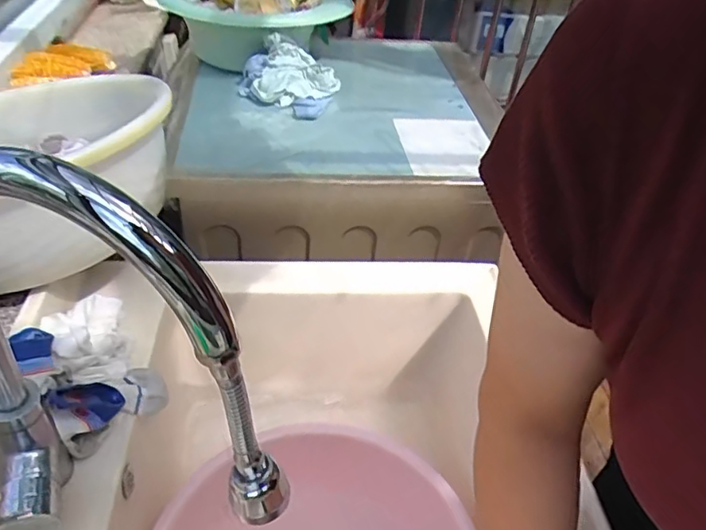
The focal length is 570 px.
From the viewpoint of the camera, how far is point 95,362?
0.58m

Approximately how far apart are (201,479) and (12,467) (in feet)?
0.74

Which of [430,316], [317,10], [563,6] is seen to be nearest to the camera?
[430,316]

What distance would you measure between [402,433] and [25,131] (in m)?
0.65

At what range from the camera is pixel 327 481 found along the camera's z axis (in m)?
0.68

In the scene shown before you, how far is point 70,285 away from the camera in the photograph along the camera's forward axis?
1.985 ft

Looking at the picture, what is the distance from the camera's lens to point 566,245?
0.868 feet

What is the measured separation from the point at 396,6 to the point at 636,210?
185.3 cm

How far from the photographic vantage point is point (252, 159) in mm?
916

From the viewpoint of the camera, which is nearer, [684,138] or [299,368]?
[684,138]

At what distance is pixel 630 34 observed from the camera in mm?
221

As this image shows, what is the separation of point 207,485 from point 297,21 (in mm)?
793

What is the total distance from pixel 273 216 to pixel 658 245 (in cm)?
62.8

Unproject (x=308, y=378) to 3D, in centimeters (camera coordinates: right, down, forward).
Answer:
(-6.4, 16.4, 82.7)

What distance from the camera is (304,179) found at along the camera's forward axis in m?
0.79

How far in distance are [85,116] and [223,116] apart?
0.740 ft

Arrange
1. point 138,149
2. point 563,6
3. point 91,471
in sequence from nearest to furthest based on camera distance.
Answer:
point 91,471
point 138,149
point 563,6

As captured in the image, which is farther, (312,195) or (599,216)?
(312,195)

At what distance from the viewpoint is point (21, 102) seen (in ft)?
2.28

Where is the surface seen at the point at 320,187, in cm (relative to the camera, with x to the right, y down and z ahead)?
(-4.6, -10.8, 79.3)

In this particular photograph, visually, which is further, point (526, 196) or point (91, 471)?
point (91, 471)

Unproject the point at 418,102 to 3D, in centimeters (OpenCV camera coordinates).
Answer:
(12.2, -30.1, 105.6)

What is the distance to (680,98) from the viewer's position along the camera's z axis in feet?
0.69
